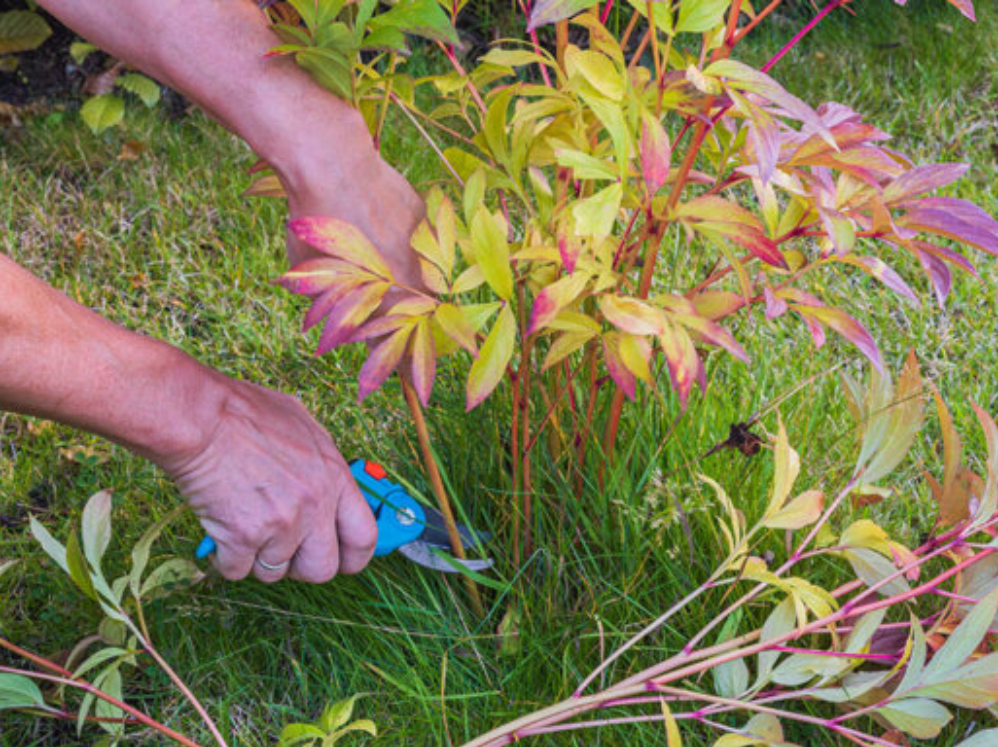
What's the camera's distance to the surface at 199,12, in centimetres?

approximately 102.7cm

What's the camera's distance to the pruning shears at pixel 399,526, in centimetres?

approximately 109.7cm

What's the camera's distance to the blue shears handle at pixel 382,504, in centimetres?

approximately 110.6cm

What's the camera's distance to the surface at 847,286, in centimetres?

approximately 148.6cm

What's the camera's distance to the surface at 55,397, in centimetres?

approximately 96.5cm

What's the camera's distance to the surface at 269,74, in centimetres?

approximately 100.9cm

